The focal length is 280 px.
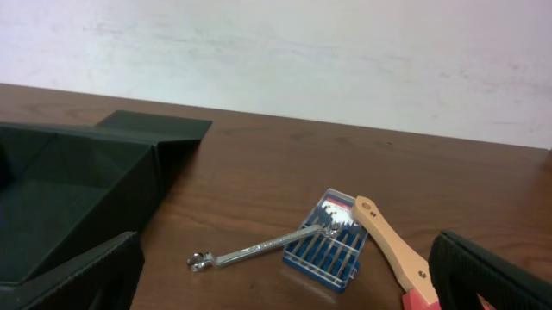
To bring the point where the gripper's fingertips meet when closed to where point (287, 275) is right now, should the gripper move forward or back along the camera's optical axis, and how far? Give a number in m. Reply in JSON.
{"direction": "forward", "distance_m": 0.186}

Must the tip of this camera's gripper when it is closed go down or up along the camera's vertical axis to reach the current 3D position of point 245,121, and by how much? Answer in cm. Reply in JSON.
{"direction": "up", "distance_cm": 10.0}

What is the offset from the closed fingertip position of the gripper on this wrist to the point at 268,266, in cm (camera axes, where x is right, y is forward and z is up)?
(-0.5, 19.2, -8.1)

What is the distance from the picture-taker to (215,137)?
1.677ft

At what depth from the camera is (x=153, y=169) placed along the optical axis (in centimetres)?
32.3

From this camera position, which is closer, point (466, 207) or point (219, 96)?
point (466, 207)

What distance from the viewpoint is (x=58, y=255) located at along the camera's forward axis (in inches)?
7.67

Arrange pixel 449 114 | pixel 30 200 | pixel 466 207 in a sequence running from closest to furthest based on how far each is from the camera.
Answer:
pixel 30 200 → pixel 466 207 → pixel 449 114

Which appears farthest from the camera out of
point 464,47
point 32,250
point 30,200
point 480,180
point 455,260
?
point 464,47

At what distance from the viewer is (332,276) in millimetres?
269

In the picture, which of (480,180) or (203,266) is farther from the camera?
(480,180)

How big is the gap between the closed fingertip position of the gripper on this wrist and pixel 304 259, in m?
0.207

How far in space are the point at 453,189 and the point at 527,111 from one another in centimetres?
27.9

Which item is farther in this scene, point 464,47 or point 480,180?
point 464,47

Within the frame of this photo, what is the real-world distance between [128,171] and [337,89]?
0.421m

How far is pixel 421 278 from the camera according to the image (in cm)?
26.1

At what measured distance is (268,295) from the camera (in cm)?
25.9

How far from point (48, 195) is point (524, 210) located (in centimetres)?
64.9

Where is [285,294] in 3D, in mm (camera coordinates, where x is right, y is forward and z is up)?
(11, 262, -133)

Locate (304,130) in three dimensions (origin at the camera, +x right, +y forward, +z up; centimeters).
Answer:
(6.2, 56.9, 4.7)

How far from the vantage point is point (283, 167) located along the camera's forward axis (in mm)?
448

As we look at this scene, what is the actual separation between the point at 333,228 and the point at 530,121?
0.526 meters

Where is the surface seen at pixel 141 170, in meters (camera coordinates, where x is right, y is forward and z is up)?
(-0.140, 0.297, -0.018)

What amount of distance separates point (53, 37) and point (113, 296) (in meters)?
0.703

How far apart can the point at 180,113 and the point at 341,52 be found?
343 millimetres

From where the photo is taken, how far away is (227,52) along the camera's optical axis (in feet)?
1.798

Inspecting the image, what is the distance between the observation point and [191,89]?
0.596m
